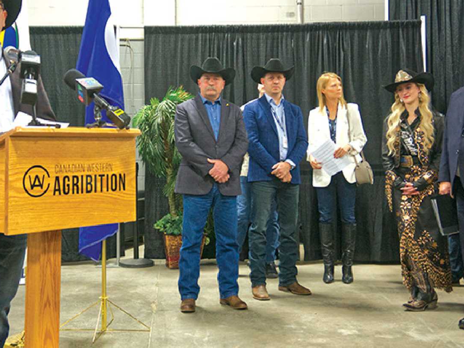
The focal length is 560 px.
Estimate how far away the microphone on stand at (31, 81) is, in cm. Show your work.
Edge pixels: (29, 50), (32, 106)
Actual size ≈ 16.8 cm
Size in pixels = √((32 − 29)² + (106 − 50)²) = 56 px
Distance from the camera = focal length × actual size ÷ size in pixels = 560 × 16.8 ÷ 56 = 168.0 cm
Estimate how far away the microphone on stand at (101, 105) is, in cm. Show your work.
Edge pixels: (69, 69), (120, 129)
Actual size ≈ 24.7 cm
Size in pixels = √((120 − 69)² + (129 − 69)²) = 79 px
Distance from the camera = focal length × actual size ÷ size in pixels = 560 × 24.7 ÷ 79 = 175.1 cm
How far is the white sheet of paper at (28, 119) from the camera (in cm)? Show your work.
Edge pixels: (11, 123), (69, 124)
Actual size ≈ 20.4 cm
Size in pixels = √((69 − 11)² + (124 − 123)²) = 58 px
Distance from the camera = focal length × actual size ÷ size in pixels = 560 × 20.4 ÷ 58 = 197.0 cm
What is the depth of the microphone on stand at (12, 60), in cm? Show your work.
Edge pixels: (14, 47), (14, 72)
Actual size ≈ 8.1 cm
Size in pixels = 72 − 47 = 25 px
Distance from the camera = focal length × actual size ÷ size in pixels = 560 × 8.1 ÷ 25 = 181.4 cm
